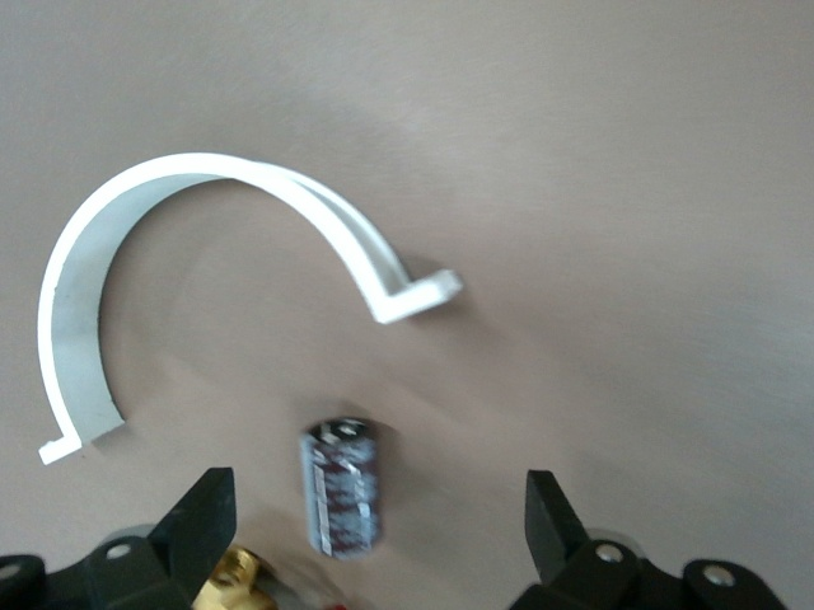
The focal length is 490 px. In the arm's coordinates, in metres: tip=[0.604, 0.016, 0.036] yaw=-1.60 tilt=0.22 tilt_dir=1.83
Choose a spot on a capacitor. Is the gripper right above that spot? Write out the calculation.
Capacitor: at (342, 491)
Spot straight below the gripper: (406, 445)
Offset right in the image: about -0.020 m
Offset up in the image: about -0.010 m
Image right, in the arm's axes = (cos(yaw), sin(yaw)) = (cos(-1.60), sin(-1.60)) = (-0.029, -1.000)
Image up, in the arm's axes = (-sin(yaw), cos(yaw)) = (1.000, -0.029)
Move = offset right * image right + offset up * image up = -0.020 * (-0.029, -1.000) + (-0.010) * (1.000, -0.029) = (-0.009, 0.020) m
Target = tip + move = (0.604, 0.016) + (-0.009, 0.020) = (0.595, 0.036) m
Length of the move = sqrt((-0.009)^2 + 0.020^2) = 0.022 m
Lined up (within 0.02 m)? 0.022 >= 0.02, so no
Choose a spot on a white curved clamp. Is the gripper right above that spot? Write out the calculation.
White curved clamp: at (80, 295)
Spot straight below the gripper: (406, 445)
Offset right in the image: about -0.142 m
Offset up in the image: about 0.064 m
Image right, in the arm's axes = (cos(yaw), sin(yaw)) = (cos(-1.60), sin(-1.60)) = (-0.029, -1.000)
Image up, in the arm's axes = (-sin(yaw), cos(yaw)) = (1.000, -0.029)
Move = offset right * image right + offset up * image up = -0.142 * (-0.029, -1.000) + 0.064 * (1.000, -0.029) = (0.068, 0.140) m
Target = tip + move = (0.604, 0.016) + (0.068, 0.140) = (0.672, 0.156) m
Length of the move = sqrt(0.068^2 + 0.140^2) = 0.156 m
Lined up (within 0.02 m)? 0.156 >= 0.02, so no
